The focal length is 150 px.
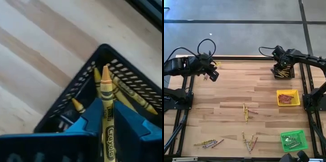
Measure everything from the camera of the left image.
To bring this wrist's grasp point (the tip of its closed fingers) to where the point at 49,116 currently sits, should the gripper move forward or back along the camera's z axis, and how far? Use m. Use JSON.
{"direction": "forward", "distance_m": 0.036}

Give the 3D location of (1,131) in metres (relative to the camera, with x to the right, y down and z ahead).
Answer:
(-0.100, 0.064, 0.197)

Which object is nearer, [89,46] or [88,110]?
[88,110]

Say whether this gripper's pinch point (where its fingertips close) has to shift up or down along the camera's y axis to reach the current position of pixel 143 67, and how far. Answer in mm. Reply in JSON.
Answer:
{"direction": "up", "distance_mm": 37}

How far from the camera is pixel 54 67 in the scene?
19.2 cm

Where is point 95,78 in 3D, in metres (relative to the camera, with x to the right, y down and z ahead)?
(0.018, -0.002, 0.179)

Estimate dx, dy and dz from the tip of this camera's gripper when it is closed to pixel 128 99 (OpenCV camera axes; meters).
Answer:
(0.041, 0.006, 0.082)

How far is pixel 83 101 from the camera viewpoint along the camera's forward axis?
191 millimetres

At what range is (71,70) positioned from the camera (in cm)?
19.2

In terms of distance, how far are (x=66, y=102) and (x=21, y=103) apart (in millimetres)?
63

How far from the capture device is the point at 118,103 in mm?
96

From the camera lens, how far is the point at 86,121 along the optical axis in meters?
0.07

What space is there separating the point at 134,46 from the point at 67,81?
0.328 feet

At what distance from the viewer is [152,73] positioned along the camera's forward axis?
0.19 metres

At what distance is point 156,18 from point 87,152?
197mm

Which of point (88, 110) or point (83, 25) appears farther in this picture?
point (83, 25)

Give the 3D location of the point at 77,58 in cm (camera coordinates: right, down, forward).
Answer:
(-0.4, -2.9, 19.1)

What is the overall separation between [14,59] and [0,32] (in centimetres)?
3.6

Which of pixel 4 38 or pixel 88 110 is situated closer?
pixel 88 110

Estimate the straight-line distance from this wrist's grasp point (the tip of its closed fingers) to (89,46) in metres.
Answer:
0.10

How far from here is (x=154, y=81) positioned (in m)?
0.19

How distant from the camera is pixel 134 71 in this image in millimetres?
142

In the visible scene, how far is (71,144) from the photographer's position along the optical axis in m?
0.04

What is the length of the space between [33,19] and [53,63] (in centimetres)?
5.7

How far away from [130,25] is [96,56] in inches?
3.42
